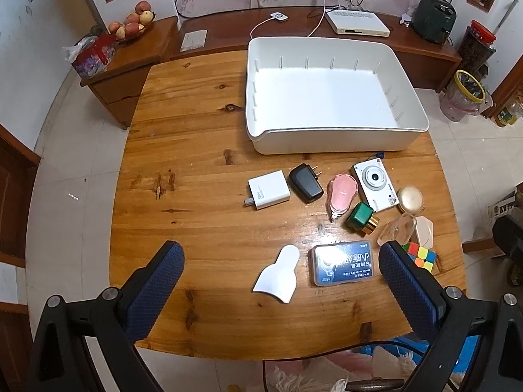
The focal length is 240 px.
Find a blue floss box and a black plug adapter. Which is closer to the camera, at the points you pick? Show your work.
Blue floss box: pixel (339, 263), depth ≈ 29.8 cm
Black plug adapter: pixel (302, 178), depth ≈ 35.7 cm
Comparison: 29.8 < 35.7
Closer to the camera: blue floss box
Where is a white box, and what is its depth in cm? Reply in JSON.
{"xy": [317, 95], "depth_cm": 45.5}
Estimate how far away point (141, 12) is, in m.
0.805
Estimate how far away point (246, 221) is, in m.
0.354
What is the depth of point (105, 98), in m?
0.918
